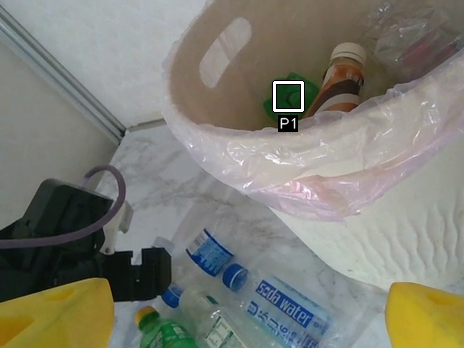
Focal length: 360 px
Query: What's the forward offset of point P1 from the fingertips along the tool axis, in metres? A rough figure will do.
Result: About 0.31m.
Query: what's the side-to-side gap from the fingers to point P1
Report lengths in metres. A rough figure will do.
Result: 0.04m right.
